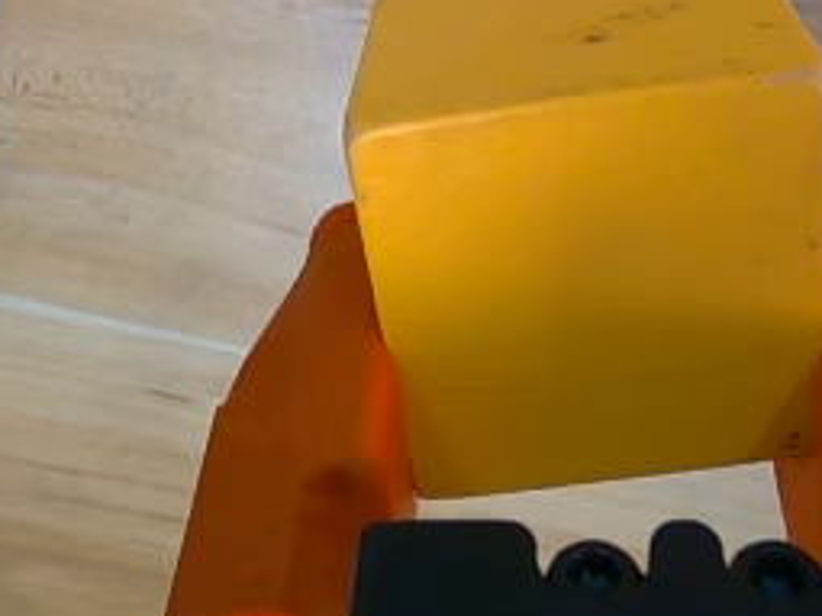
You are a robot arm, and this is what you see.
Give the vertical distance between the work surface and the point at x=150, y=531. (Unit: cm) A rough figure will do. about 0 centimetres
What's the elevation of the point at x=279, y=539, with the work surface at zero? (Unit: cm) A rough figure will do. about 16 centimetres
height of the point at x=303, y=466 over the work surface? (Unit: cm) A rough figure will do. about 15 centimetres
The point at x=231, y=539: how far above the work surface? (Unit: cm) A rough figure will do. about 16 centimetres
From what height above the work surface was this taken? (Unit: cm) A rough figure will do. about 25 centimetres
